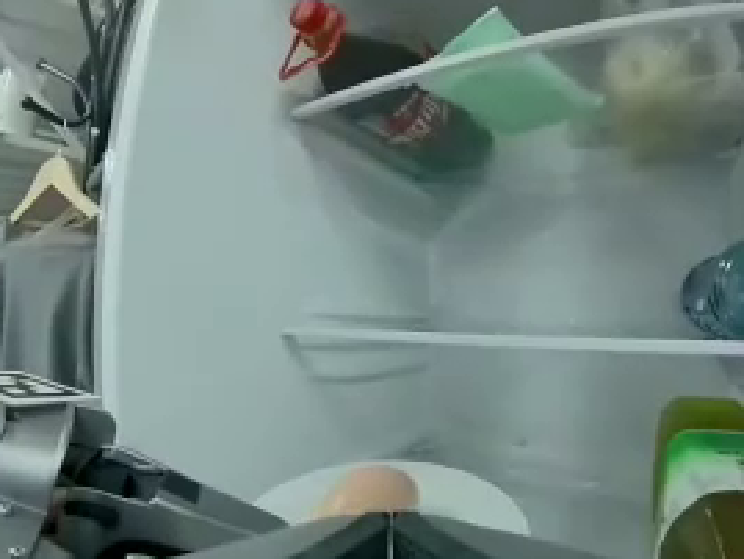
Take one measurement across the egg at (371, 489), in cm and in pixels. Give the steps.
True size ~ 4.3 cm
Endpoints: (330, 494), (416, 485)
Size in pixels = sqrt((416 - 330)**2 + (494 - 485)**2) = 86 px
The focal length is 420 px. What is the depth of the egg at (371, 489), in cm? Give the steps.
Distance = focal length * true size / size in pixels = 420 * 4.3 / 86 = 21.0 cm
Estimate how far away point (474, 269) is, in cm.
56.4
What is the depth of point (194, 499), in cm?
16.2
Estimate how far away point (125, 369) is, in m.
0.244
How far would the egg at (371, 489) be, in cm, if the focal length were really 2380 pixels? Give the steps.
Distance = focal length * true size / size in pixels = 2380 * 4.3 / 86 = 119.0 cm
